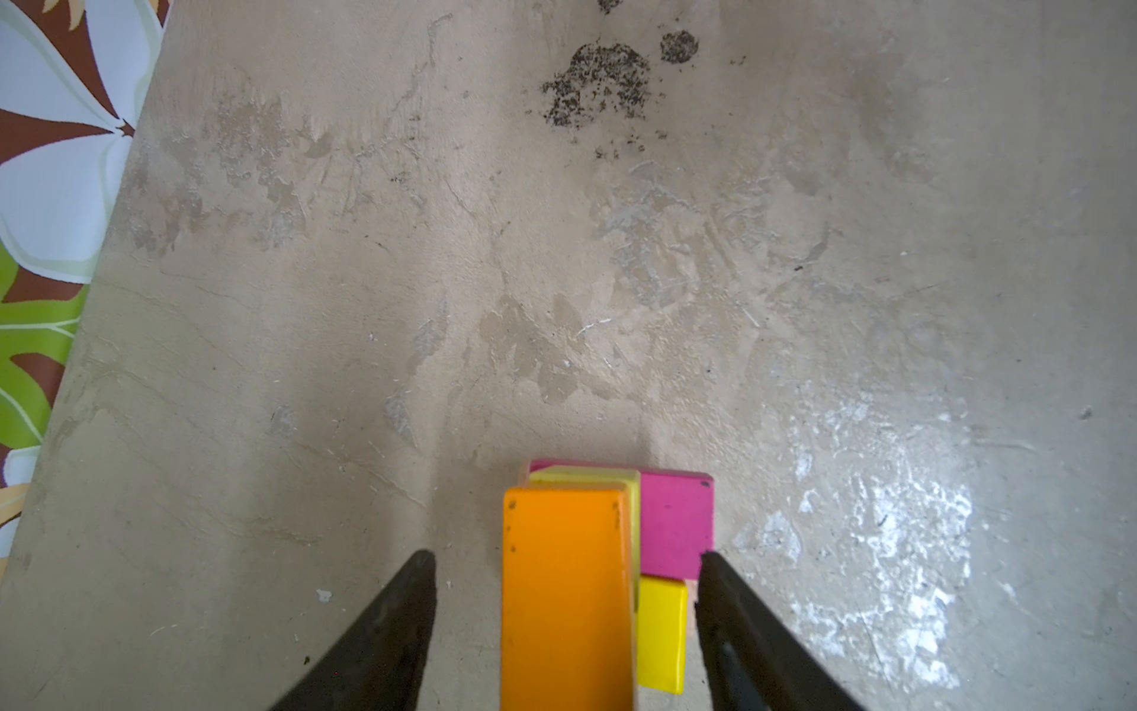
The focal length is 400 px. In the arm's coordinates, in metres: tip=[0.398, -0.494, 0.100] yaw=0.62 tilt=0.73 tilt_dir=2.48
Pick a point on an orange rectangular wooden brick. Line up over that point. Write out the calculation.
Orange rectangular wooden brick: at (566, 597)
Where the gripper would land: (562, 581)
Offset right in the image ≈ 0.002 m
Offset up in the image ≈ -0.002 m
Image right, in the arm's axes = (cos(yaw), sin(yaw)) = (cos(0.62), sin(0.62)) = (0.814, 0.581)
Image up, in the arm's axes = (-sin(yaw), cos(yaw)) = (-0.581, 0.814)
Move = offset right × image right + offset up × image up = 0.002 × (0.814, 0.581) + (-0.002) × (-0.581, 0.814) = (0.003, 0.000) m
Target = tip + move = (0.398, -0.494) + (0.003, 0.000) = (0.401, -0.494) m
Distance to move = √(0.003² + 0.000²) = 0.003 m
Already lined up (within 0.02 m)? 0.003 < 0.02, so yes
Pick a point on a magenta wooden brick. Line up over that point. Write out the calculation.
Magenta wooden brick: at (677, 523)
Where the gripper would land: (562, 581)
Offset right in the image ≈ 0.027 m
Offset up in the image ≈ 0.007 m
Image right, in the arm's axes = (cos(yaw), sin(yaw)) = (cos(0.62), sin(0.62)) = (0.814, 0.581)
Image up, in the arm's axes = (-sin(yaw), cos(yaw)) = (-0.581, 0.814)
Move = offset right × image right + offset up × image up = 0.027 × (0.814, 0.581) + 0.007 × (-0.581, 0.814) = (0.018, 0.021) m
Target = tip + move = (0.398, -0.494) + (0.018, 0.021) = (0.416, -0.473) m
Distance to move = √(0.018² + 0.021²) = 0.028 m
Already lined up (within 0.02 m)? 0.028 ≥ 0.02, so no
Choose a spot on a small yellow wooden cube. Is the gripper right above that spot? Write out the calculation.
Small yellow wooden cube: at (661, 634)
Where the gripper would land: (562, 581)
Offset right in the image ≈ 0.021 m
Offset up in the image ≈ -0.024 m
Image right, in the arm's axes = (cos(yaw), sin(yaw)) = (cos(0.62), sin(0.62)) = (0.814, 0.581)
Image up, in the arm's axes = (-sin(yaw), cos(yaw)) = (-0.581, 0.814)
Move = offset right × image right + offset up × image up = 0.021 × (0.814, 0.581) + (-0.024) × (-0.581, 0.814) = (0.031, -0.007) m
Target = tip + move = (0.398, -0.494) + (0.031, -0.007) = (0.429, -0.501) m
Distance to move = √(0.031² + (-0.007)²) = 0.032 m
Lined up (within 0.02 m)? 0.032 ≥ 0.02, so no
